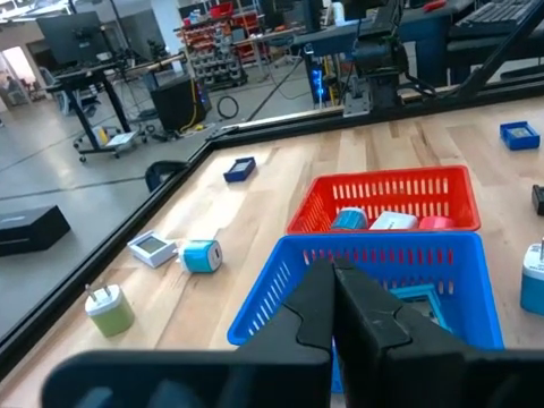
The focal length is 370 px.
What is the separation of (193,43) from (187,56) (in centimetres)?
19.6

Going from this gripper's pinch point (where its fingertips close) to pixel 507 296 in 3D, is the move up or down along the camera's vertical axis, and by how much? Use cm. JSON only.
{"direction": "down", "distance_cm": 5.0}

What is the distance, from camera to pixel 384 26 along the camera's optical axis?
24.28 inches

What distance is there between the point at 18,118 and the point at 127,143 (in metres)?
2.627

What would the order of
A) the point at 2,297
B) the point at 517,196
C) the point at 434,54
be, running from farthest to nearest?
the point at 2,297 → the point at 434,54 → the point at 517,196

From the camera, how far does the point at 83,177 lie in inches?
149.47

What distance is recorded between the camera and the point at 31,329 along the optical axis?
1.204ft

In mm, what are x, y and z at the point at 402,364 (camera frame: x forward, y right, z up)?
(52, 19, -23)

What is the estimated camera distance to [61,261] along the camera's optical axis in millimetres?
2354

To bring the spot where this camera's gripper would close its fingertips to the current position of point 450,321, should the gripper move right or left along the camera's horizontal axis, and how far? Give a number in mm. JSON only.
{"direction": "right", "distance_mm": 110}

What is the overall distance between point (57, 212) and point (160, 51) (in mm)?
2904

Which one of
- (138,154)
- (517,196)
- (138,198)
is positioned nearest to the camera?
(517,196)

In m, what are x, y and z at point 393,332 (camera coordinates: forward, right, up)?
(0.061, 0.021, -0.022)

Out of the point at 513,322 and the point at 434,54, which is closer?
the point at 513,322

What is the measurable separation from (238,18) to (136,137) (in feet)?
6.815

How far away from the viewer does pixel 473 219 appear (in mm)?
264

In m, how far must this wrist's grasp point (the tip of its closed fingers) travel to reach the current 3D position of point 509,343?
0.198

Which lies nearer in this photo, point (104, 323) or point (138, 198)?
point (104, 323)

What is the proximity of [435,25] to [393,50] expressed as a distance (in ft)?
1.105

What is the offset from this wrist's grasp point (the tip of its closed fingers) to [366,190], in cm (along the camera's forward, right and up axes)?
(27.3, 8.2, 3.4)

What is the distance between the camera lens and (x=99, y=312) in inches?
13.01

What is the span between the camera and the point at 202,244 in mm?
388

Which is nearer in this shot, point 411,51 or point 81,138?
point 411,51

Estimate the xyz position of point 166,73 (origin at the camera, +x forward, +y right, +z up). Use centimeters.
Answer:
(504.4, -141.5, 176.0)

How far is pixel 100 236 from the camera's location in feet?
8.314

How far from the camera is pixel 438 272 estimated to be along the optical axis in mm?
269

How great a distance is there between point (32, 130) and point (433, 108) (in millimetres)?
6276
